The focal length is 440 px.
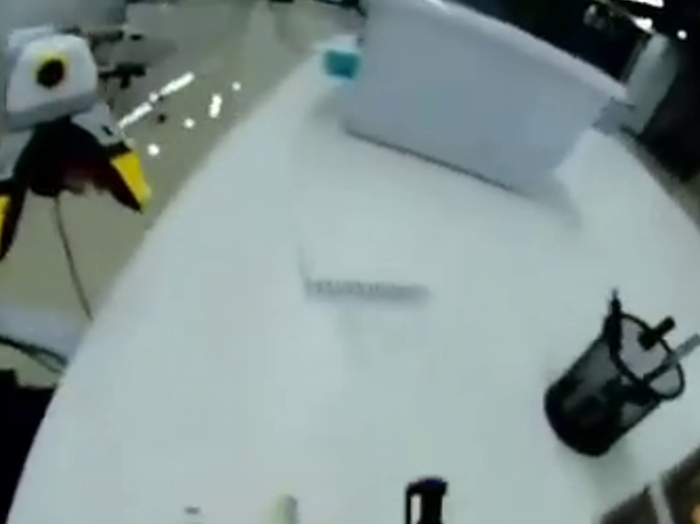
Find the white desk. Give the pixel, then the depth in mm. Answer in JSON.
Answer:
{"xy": [401, 382], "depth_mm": 324}

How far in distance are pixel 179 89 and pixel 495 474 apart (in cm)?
332.9

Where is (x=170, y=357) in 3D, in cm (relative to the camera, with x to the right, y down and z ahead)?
(-12.9, 6.1, 29.4)

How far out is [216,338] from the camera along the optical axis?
12.47 inches

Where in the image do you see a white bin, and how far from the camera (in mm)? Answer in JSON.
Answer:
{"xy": [474, 99], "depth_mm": 592}

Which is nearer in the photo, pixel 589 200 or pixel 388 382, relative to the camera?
pixel 388 382

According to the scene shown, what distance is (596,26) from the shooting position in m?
4.834

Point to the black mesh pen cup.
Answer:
[610, 395]

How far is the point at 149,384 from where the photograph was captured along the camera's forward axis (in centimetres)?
27.3

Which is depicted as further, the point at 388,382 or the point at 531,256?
the point at 531,256

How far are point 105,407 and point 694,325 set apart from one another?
0.764 meters

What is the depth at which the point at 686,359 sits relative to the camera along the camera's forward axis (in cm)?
46.3

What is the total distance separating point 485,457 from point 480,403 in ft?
0.164

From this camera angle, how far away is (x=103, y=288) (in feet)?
4.744

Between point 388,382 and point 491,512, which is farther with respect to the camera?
point 388,382

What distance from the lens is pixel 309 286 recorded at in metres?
0.381

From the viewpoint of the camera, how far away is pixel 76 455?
8.63 inches

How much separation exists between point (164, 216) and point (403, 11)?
388 mm

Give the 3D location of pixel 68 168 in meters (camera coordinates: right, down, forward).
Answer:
(-0.232, -0.088, 0.307)

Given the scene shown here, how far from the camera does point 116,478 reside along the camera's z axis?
0.216m
